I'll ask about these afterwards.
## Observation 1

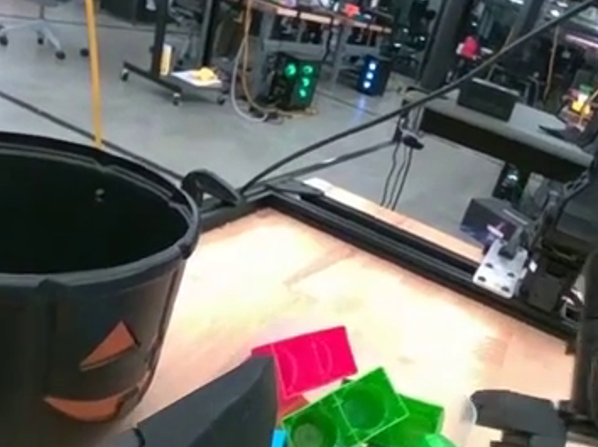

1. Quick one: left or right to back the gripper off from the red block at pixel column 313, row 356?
right
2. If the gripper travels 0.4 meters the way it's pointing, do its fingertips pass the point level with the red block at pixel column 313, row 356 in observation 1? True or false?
true
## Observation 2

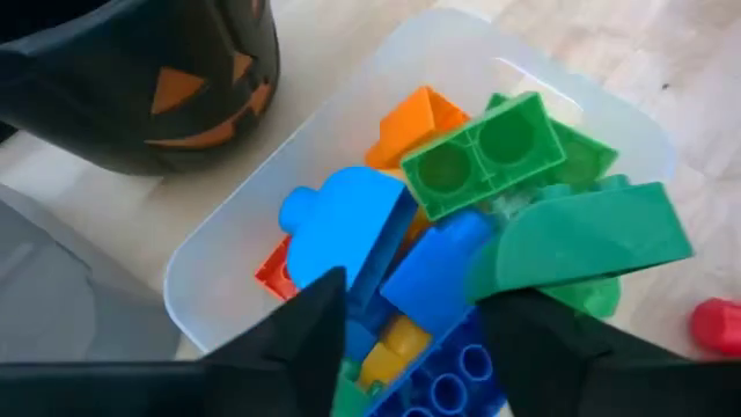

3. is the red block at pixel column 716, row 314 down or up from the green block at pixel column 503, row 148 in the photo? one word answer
down
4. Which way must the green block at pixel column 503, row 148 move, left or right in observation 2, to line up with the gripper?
left
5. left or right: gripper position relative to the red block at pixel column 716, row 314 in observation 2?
left
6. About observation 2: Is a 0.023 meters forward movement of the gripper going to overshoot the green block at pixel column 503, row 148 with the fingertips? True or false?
false
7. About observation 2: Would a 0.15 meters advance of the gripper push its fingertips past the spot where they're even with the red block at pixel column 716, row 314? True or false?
true
